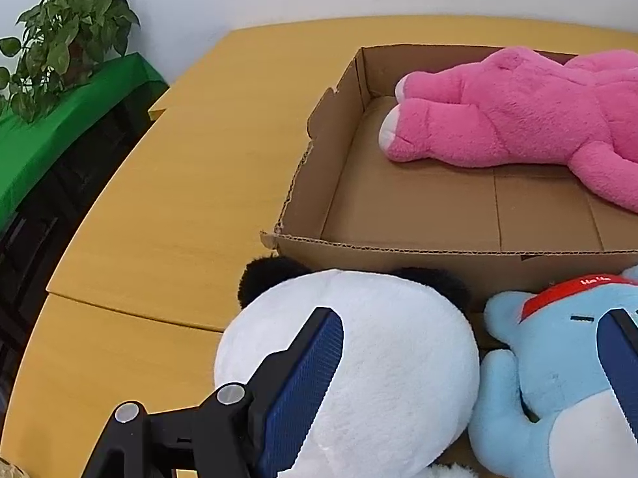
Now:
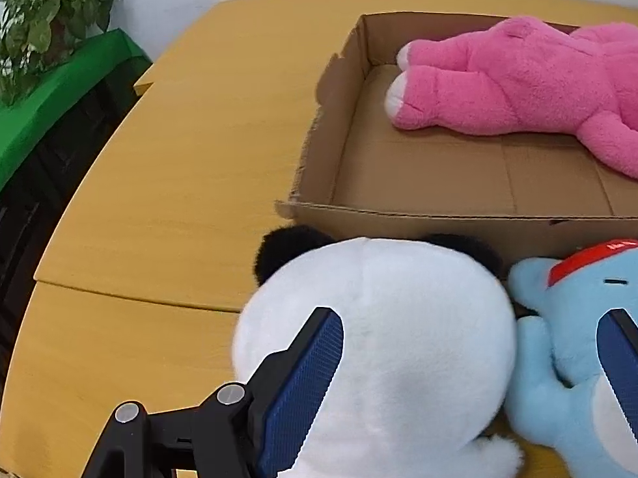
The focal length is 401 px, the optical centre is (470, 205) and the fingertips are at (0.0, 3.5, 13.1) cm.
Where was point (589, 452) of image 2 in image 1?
out of view
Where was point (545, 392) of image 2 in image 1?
[507, 424]
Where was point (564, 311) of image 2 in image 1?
[531, 345]
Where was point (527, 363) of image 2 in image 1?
[491, 396]
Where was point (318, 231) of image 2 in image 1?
[297, 262]
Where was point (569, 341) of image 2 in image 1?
[533, 376]
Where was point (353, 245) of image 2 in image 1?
[324, 277]
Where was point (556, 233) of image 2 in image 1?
[528, 268]
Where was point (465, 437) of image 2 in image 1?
[414, 464]
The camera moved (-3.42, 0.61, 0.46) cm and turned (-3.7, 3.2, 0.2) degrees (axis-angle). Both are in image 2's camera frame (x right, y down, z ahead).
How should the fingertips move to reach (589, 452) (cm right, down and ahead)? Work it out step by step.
Same point in image 1: out of view, so can't triangulate
Depth ≈ 18.3 cm
Right of the camera ≈ 6.6 cm
Down from the camera ≈ 13.6 cm
From the fingertips = (right, down, depth) - fingertips = (6.6, 13.6, 18.3) - (0.0, 3.5, 13.1) = (6.6, 10.1, 5.2) cm
Between the fingers? no
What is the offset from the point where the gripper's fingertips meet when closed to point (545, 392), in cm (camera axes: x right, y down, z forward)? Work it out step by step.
Same point in image 1: (507, 424)
Lens distortion: significant, but it mostly cancels in the depth
Corrected for the turn = (507, 424) rotated by (3.7, -3.2, -0.2) degrees = (484, 391)
Shift in x = 484 - 545 = -61 px
Pixels from centre = 484 - 470 = 14 px
Depth = (focal length · move right - pixels from centre · move ahead) / shift = (401 · (-3.42) - 14 · 0.46) / (-61) = (-1371.42 - 6.44) / (-61) = -1377.86 / (-61) = 22.6 cm
Right of the camera ≈ 4.6 cm
Down from the camera ≈ 11.6 cm
From the fingertips = (right, down, depth) - fingertips = (4.6, 11.6, 22.6) - (0.0, 3.5, 13.1) = (4.6, 8.1, 9.5) cm
Between the fingers? no
